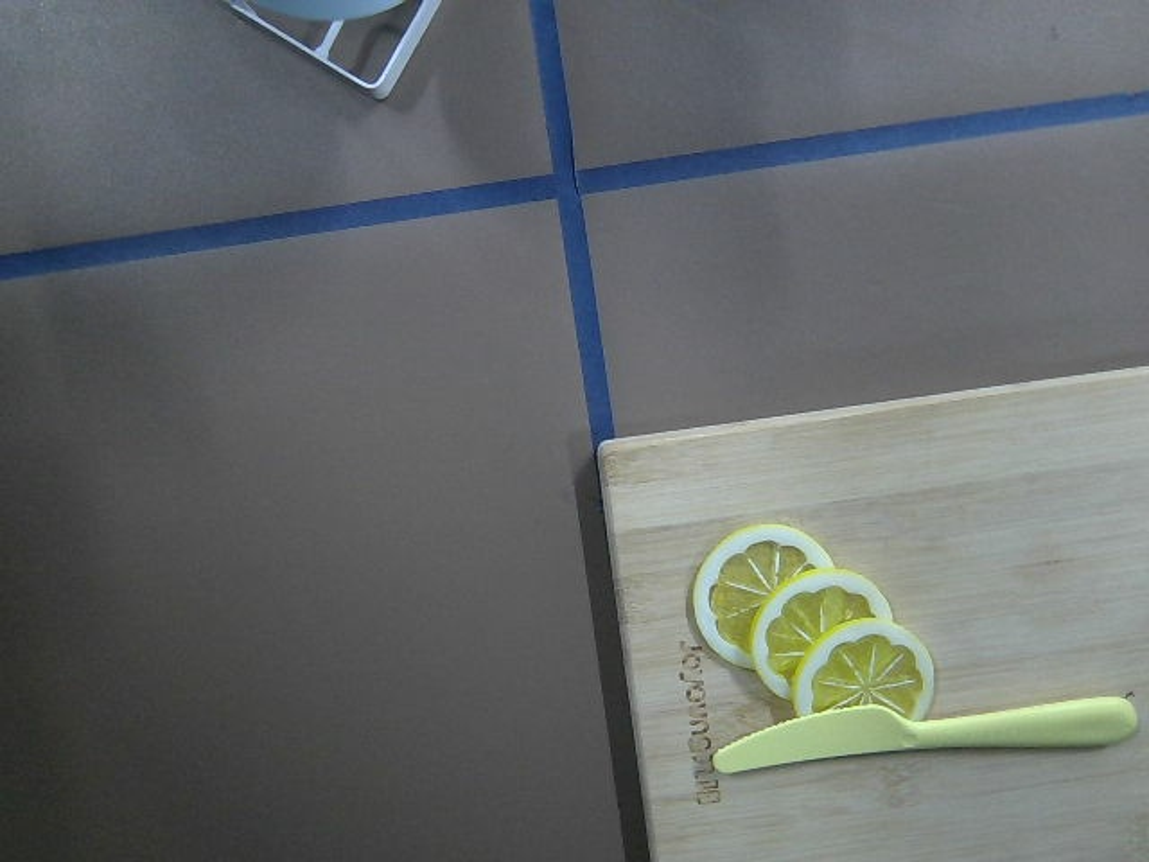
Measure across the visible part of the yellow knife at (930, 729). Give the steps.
Physical size ~ 16.8 cm
Edges: (730, 744), (1134, 714)
Apparent size = sqrt((1134 - 730)**2 + (744 - 714)**2) = 405 px
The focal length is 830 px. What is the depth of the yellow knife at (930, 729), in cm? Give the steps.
Distance from the camera = focal length * physical size / apparent size = 830 * 16.8 / 405 = 34.4 cm
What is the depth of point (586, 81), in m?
0.344
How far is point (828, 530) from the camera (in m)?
0.340
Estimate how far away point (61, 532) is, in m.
0.352
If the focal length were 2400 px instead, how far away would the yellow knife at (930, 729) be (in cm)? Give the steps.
Distance from the camera = focal length * physical size / apparent size = 2400 * 16.8 / 405 = 99.6 cm
